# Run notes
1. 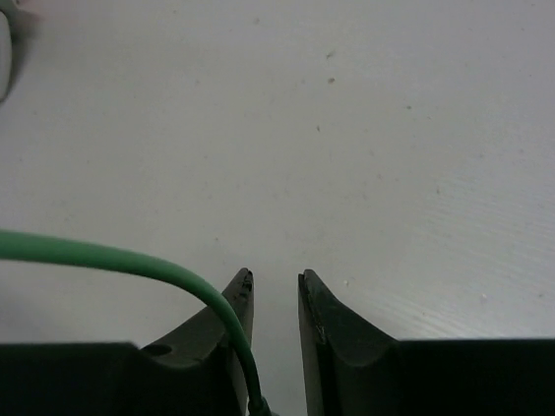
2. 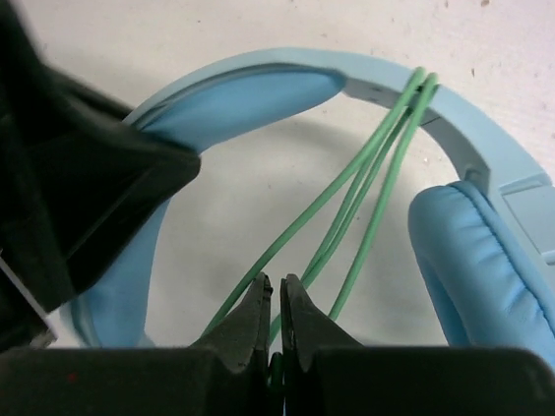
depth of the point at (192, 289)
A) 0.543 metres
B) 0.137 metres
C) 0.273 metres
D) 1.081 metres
C)
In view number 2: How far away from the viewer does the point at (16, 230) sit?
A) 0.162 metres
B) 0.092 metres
B)
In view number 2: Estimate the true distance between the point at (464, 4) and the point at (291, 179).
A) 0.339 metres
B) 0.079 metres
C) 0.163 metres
C)
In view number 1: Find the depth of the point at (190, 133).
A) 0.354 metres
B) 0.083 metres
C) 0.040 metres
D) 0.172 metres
A)
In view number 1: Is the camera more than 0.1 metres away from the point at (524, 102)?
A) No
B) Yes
B)
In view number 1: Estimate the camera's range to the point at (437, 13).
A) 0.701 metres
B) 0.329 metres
B)
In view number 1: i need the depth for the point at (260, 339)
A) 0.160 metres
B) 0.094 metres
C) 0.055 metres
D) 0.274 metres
D)
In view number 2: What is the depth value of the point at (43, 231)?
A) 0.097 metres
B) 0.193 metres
A)
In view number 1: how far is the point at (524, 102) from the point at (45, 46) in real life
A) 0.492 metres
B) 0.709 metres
A)
